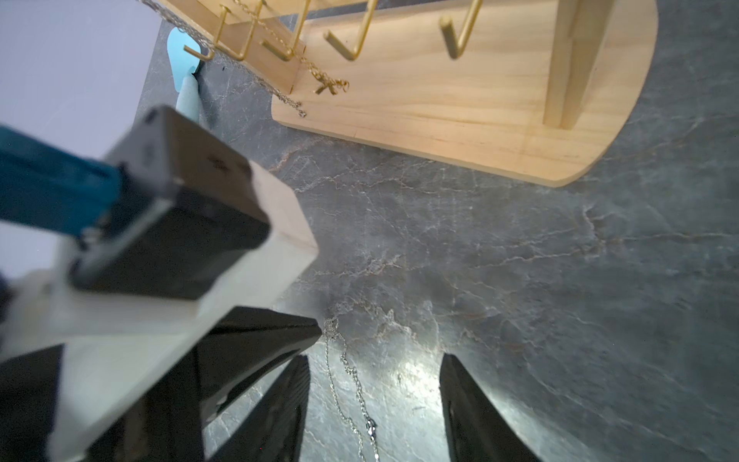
The up/down offset of the jewelry display stand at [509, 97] from the tool axis, in the gripper's own frame, is 8 cm up.
The sideways correction needed to align the end effector with the jewelry display stand is 7 cm to the right.
